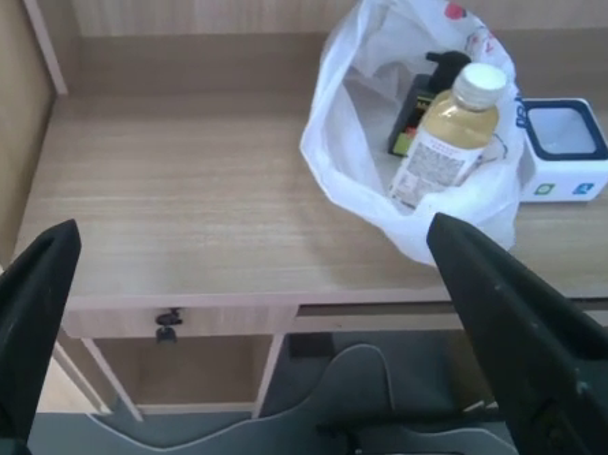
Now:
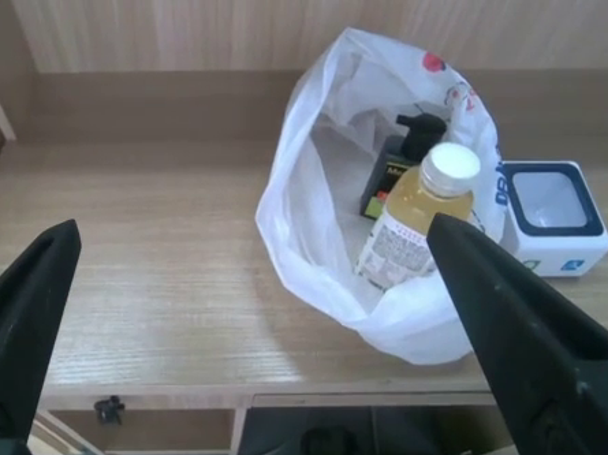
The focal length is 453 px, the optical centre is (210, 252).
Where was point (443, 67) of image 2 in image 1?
[464, 15]
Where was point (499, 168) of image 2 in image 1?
[518, 99]
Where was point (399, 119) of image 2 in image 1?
[429, 56]
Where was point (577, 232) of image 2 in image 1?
[587, 157]
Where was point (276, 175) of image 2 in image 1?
[316, 114]
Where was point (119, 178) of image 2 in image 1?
[166, 125]
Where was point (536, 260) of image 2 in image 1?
[551, 183]
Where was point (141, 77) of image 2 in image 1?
[178, 39]
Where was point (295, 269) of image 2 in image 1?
[339, 187]
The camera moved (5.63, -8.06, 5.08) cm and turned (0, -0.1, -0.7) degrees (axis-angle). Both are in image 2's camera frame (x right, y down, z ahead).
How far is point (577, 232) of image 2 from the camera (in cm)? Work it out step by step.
Same point in image 1: (587, 157)
Lens distortion: small
Without the rotation = (587, 157) rotated by (0, 0.1, 0.7) degrees = (589, 161)
Parallax in y = 161 - 232 = -71 px
Pixels from centre = 161 - 252 = -91 px
Depth = (focal length * move down - pixels from centre * move ahead) / parallax = (453 * (-8.06) - (-91) * 5.08) / (-71) = (-3651.18 - (-462.28)) / (-71) = -3188.9 / (-71) = 44.9 cm
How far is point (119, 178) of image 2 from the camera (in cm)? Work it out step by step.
Same point in image 1: (166, 125)
Lens distortion: small
Without the rotation = (166, 125) rotated by (0, 0.1, 0.7) degrees = (168, 124)
Parallax in y = 124 - 178 = -54 px
Pixels from centre = 124 - 252 = -128 px
Depth = (focal length * move down - pixels from centre * move ahead) / parallax = (453 * (-8.06) - (-128) * 5.08) / (-54) = (-3651.18 - (-650.24)) / (-54) = -3000.94 / (-54) = 55.6 cm
